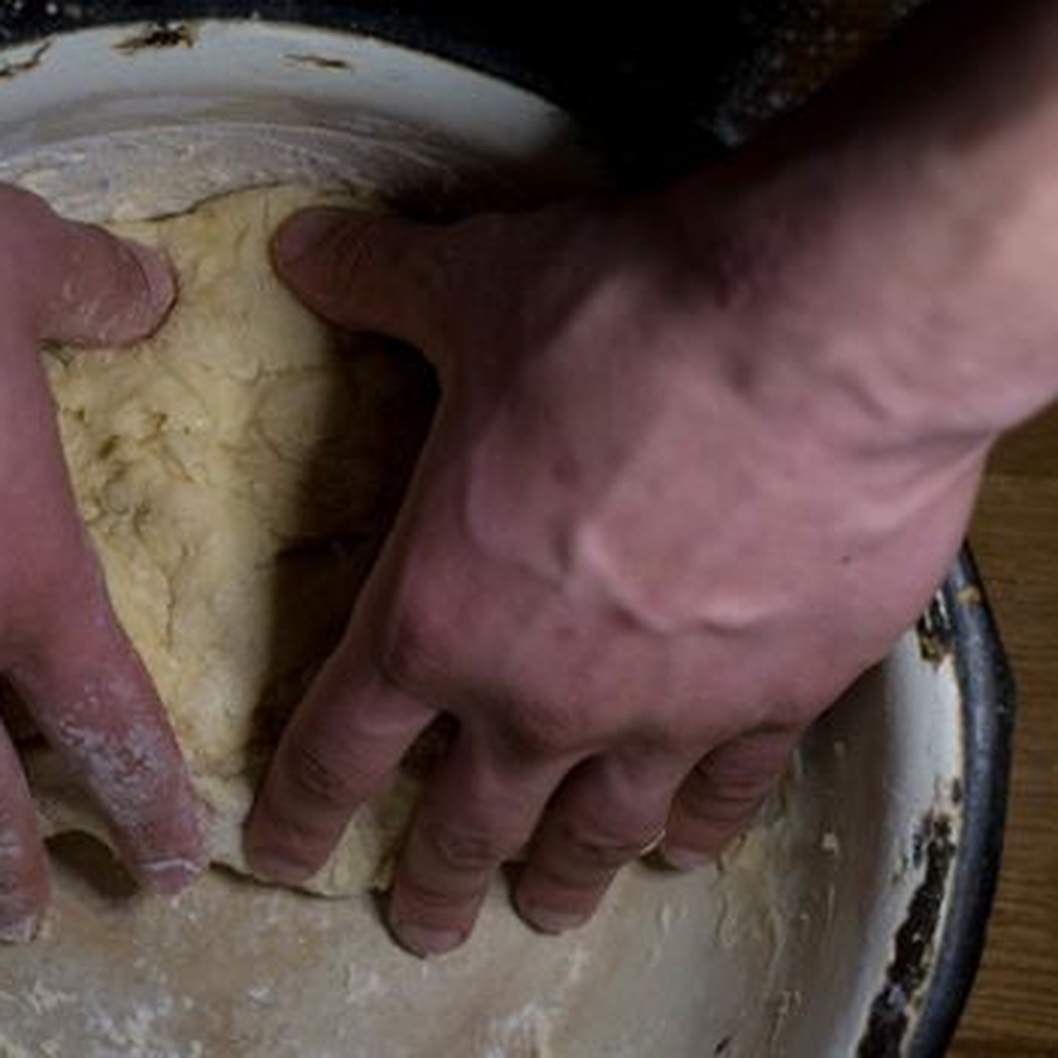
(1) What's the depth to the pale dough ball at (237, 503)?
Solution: 71.9 cm, roughly.
